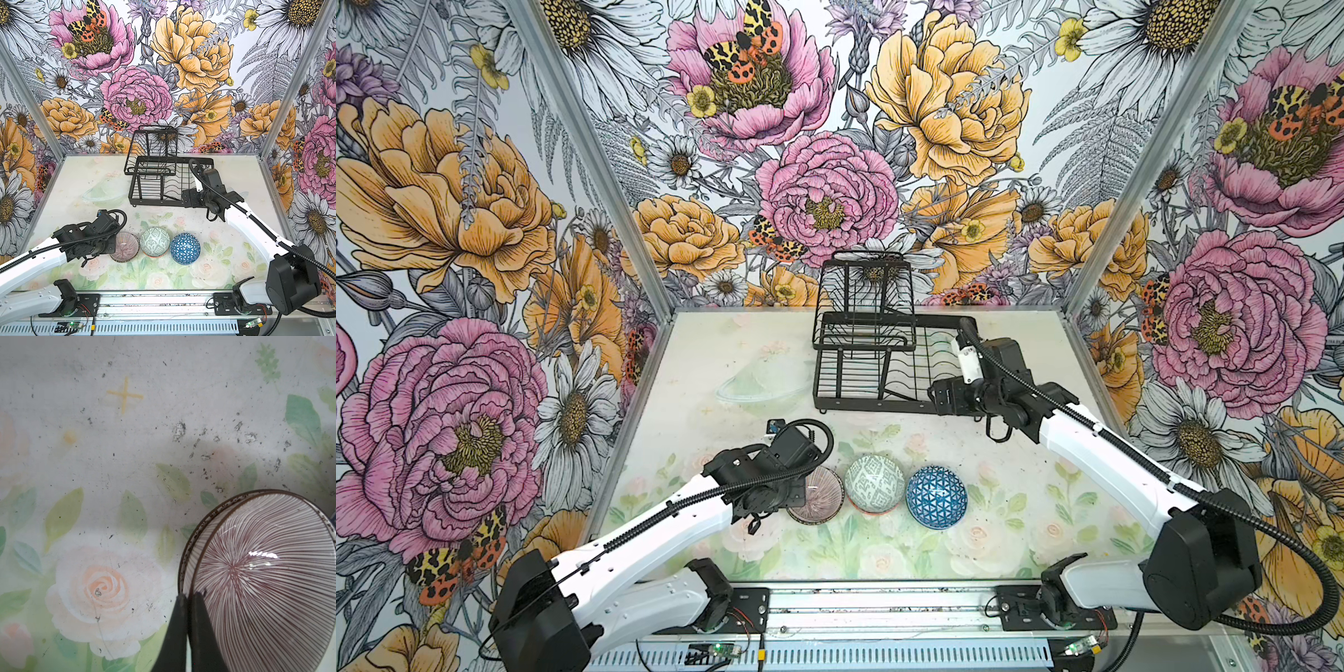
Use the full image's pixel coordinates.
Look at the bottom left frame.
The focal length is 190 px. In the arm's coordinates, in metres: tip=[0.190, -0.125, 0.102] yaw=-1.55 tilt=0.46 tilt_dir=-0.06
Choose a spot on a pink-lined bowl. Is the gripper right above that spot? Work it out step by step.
Pink-lined bowl: at (263, 568)
Where the gripper would land: (184, 551)
Error right in the picture ≈ 0.057 m
Error up in the picture ≈ 0.002 m
Picture right, in the arm's axes = (cos(yaw), sin(yaw)) = (cos(-1.55), sin(-1.55)) = (0.021, -1.000)
Picture up, in the arm's axes = (-sin(yaw), cos(yaw)) = (1.000, 0.021)
Move = error right × picture right + error up × picture up = 0.057 × (0.021, -1.000) + 0.002 × (1.000, 0.021) = (0.003, -0.057) m
New position = tip + move = (0.190, -0.125) + (0.003, -0.057) = (0.193, -0.182) m
Length of the move = √(0.003² + (-0.057)²) = 0.057 m
Lined up (within 0.02 m)? 0.057 ≥ 0.02, so no
